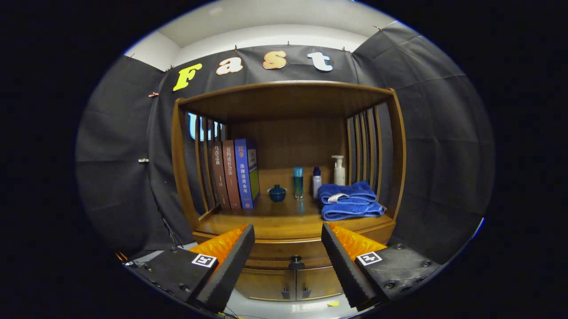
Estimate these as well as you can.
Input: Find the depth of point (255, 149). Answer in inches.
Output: Around 23.9 in
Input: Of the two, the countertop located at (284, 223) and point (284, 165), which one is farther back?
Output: Point (284, 165)
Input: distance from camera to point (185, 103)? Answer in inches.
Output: Around 10.0 in
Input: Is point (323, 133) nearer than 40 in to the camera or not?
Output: Yes
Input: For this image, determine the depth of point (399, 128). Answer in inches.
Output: Around 10.1 in
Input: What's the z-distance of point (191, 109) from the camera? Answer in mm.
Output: Around 298 mm
